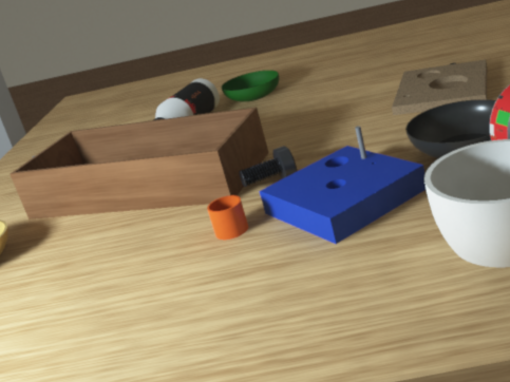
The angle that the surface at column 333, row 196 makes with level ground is 0 degrees.
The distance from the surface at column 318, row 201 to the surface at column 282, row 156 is 0.122 metres.
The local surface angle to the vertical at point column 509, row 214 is 2 degrees.
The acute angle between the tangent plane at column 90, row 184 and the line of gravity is 0 degrees.
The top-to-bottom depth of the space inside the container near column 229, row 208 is 0.025 metres.
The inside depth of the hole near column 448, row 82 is 0.008 metres.
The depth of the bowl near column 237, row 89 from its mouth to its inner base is 0.020 metres.
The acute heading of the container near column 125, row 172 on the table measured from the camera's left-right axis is 19 degrees.
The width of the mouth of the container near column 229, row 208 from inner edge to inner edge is 0.031 metres.
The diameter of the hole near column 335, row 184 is 0.020 metres.
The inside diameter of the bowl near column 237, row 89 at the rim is 0.092 metres.
